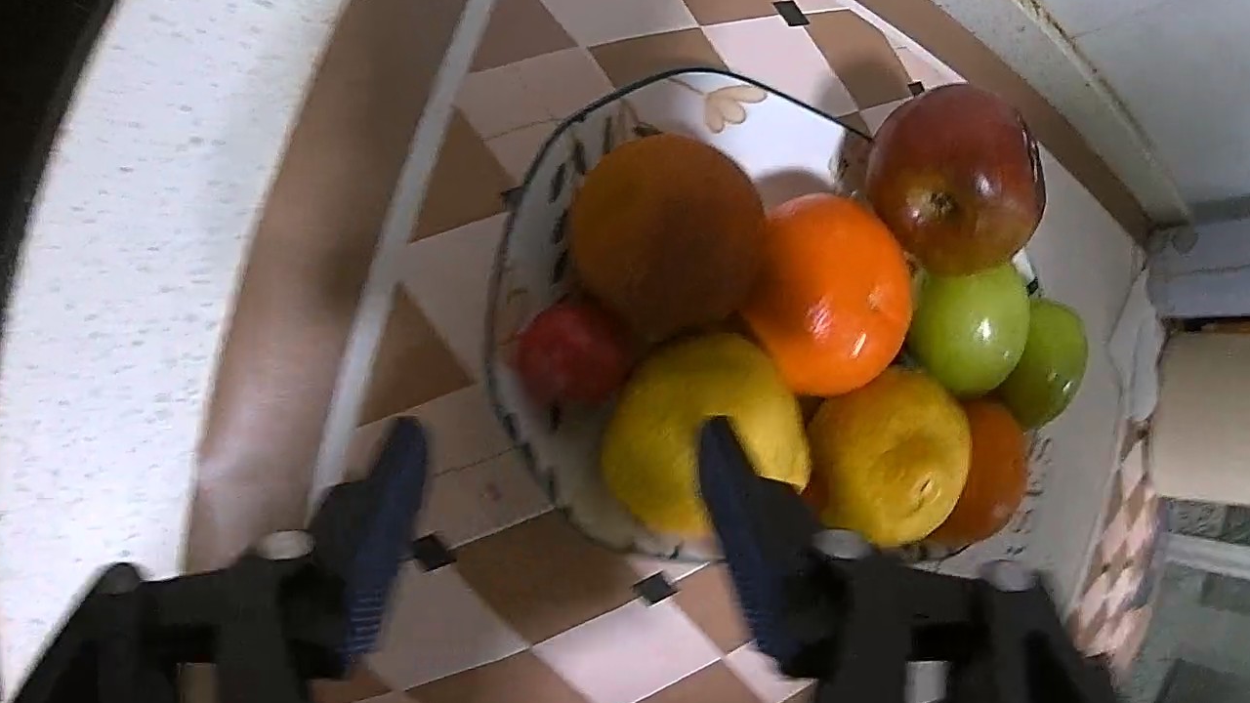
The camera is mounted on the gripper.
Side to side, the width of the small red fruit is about 3 cm.
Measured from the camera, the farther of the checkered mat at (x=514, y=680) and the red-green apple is the checkered mat.
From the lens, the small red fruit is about 15 cm away.
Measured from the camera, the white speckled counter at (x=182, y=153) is 17 cm away.
